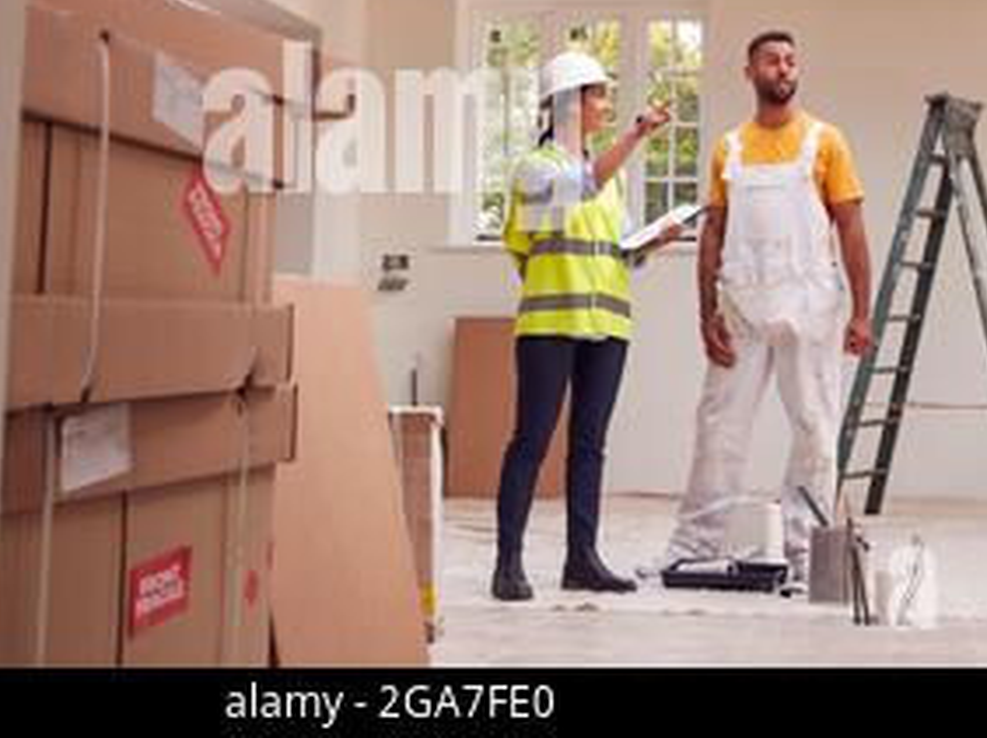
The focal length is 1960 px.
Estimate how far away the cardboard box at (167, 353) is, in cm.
187.7
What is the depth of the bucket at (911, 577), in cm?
465.2
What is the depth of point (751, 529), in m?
5.38
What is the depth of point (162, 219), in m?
1.98
